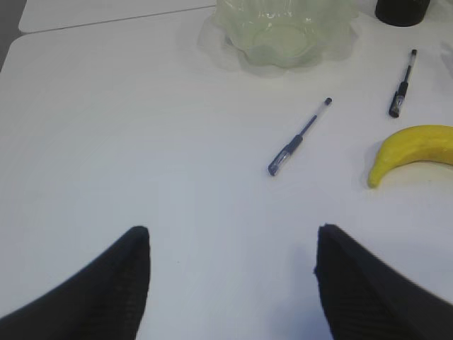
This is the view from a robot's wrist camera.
- In 'from the camera, the banana seen at (428, 143) is on the ___ of the pen seen at (285, 154)', which option is correct, right or left?
= right
- Viewed from the camera, which direction does the banana seen at (428, 143) move if it trades places with the pen seen at (285, 154): right or left?
= left
